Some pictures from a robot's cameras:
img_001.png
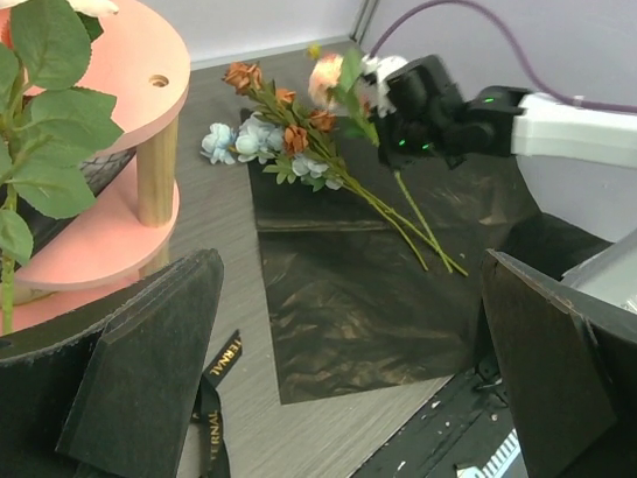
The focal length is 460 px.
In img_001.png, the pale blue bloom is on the left.
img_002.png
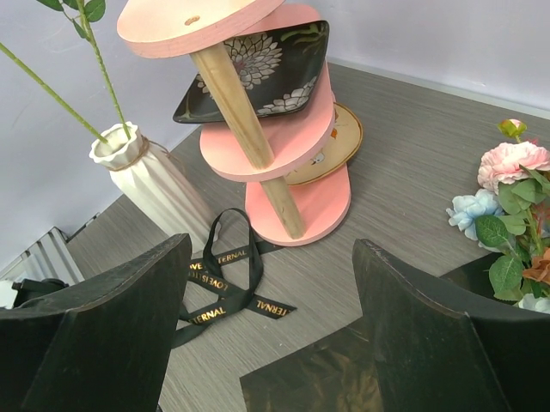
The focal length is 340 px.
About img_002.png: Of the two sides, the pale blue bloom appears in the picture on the right.
